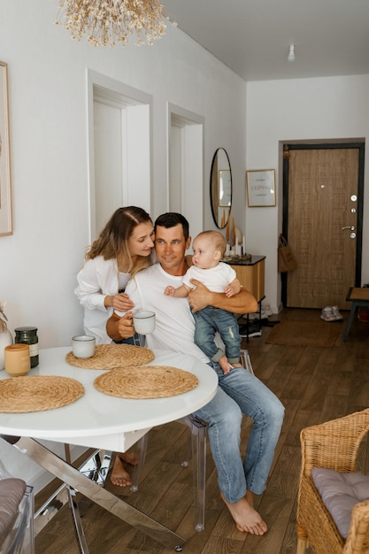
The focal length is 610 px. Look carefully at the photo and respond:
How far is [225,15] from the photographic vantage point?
13.9ft

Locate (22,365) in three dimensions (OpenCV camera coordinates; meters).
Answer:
(-0.55, 0.30, 2.08)

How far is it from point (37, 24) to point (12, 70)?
0.99 ft

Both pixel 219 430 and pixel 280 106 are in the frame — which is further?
pixel 280 106

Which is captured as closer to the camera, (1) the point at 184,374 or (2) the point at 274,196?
(1) the point at 184,374

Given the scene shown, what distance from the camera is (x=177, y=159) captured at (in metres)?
5.14

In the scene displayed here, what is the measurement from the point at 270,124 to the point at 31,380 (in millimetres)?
5351

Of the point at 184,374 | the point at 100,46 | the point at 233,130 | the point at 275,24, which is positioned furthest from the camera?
the point at 233,130

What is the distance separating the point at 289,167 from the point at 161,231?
4676 mm

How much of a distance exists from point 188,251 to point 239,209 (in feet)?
6.13

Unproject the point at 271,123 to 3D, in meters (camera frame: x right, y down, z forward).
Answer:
(0.96, -1.71, 6.75)

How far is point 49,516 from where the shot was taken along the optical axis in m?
2.05

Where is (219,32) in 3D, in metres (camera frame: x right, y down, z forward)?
(0.27, -1.88, 4.67)

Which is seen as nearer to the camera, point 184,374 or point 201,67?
point 184,374

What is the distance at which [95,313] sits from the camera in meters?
3.09

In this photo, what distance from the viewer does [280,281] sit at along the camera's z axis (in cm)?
727

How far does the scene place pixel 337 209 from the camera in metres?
7.02

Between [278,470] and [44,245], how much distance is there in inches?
62.6

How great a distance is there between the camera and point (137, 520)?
2.14 metres

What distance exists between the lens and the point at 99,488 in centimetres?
202

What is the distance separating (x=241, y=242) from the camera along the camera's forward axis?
20.7 feet

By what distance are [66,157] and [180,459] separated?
1.65 metres

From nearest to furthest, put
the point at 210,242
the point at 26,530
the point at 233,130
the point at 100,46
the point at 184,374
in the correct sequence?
the point at 26,530 < the point at 184,374 < the point at 210,242 < the point at 100,46 < the point at 233,130
